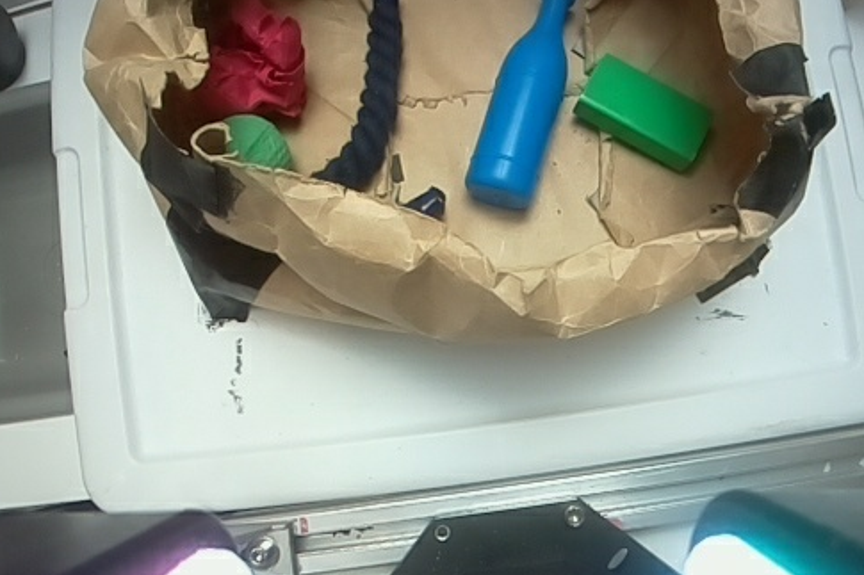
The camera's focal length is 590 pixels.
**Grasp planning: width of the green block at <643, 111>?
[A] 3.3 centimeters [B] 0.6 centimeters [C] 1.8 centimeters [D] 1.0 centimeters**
A

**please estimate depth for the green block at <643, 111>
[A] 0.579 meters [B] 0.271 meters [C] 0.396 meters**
B

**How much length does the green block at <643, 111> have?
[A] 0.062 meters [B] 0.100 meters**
A

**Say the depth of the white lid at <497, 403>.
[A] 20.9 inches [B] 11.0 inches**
B

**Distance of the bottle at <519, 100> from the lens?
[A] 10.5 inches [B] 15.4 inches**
A

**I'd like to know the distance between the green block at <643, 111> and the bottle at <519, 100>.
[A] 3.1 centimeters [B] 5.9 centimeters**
B

